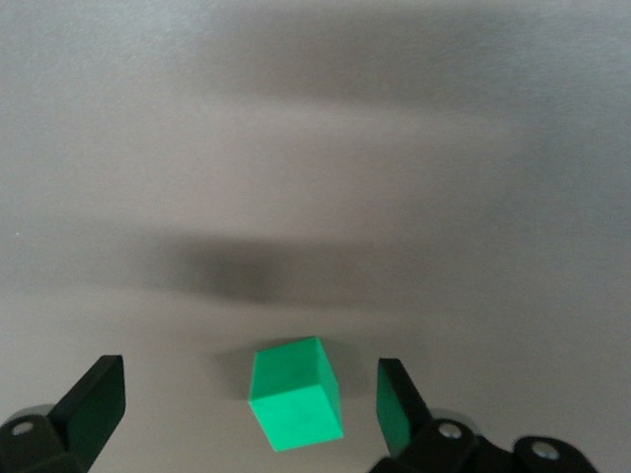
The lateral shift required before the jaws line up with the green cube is 0.017 meters right.
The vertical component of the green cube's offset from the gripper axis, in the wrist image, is 0.017 meters down.
